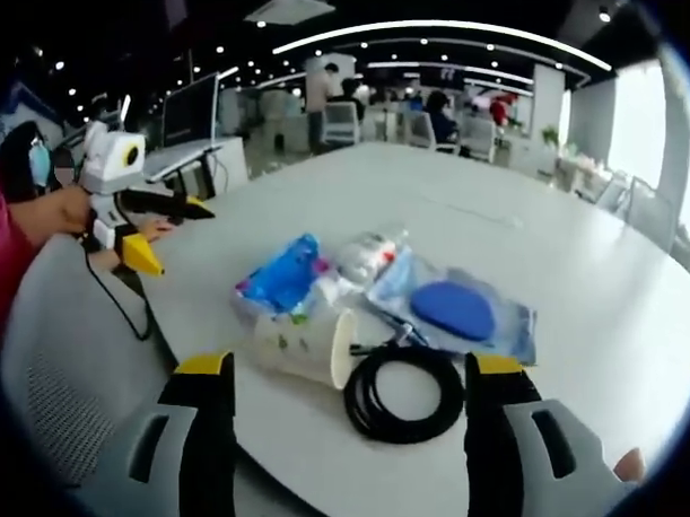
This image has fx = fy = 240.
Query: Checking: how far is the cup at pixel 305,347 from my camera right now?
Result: 7 inches
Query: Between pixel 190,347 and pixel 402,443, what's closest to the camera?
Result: pixel 402,443
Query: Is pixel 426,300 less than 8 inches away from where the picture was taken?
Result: nope
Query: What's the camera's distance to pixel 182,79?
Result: 118 inches
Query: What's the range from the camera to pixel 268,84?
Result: 155 inches
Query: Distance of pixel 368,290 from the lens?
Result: 11 inches
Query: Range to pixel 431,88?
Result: 95 inches
